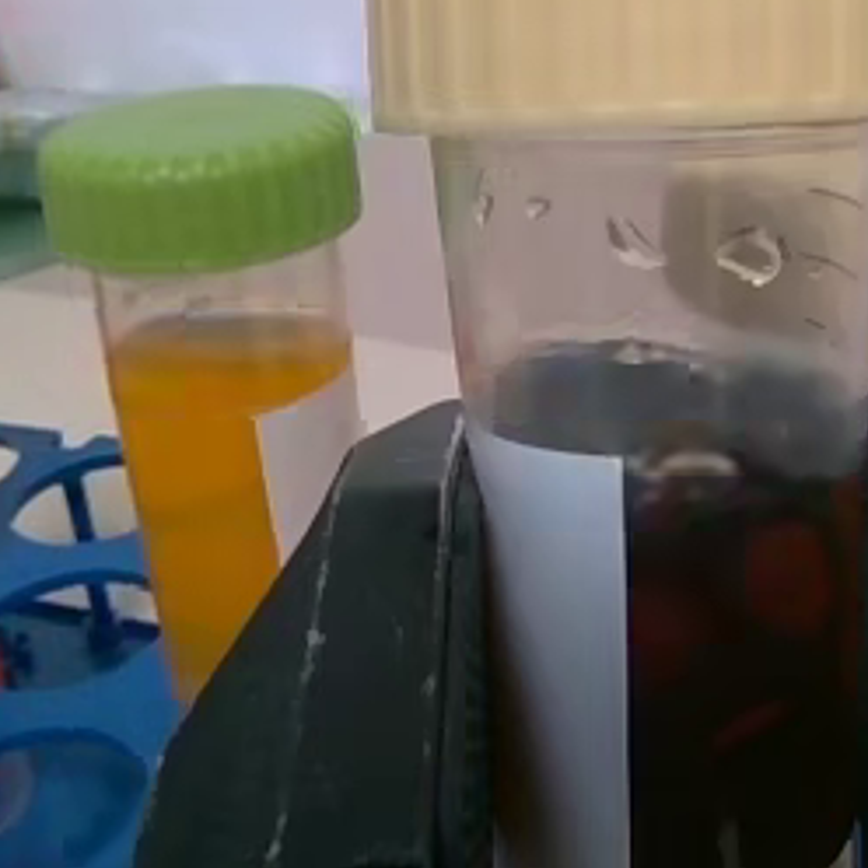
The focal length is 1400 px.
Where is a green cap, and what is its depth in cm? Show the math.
Position in the image: (229, 173)
Opposite edges: (45, 200), (354, 161)
Span in the image = sqrt((354 - 45)^2 + (200 - 161)^2) = 311 px
Actual span: about 3.3 cm
Distance = focal length * actual span / span in the image = 1400 * 3.3 / 311 = 14.9 cm
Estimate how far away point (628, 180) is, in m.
0.072
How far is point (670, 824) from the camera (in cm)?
7.7
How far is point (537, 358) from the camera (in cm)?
7.6
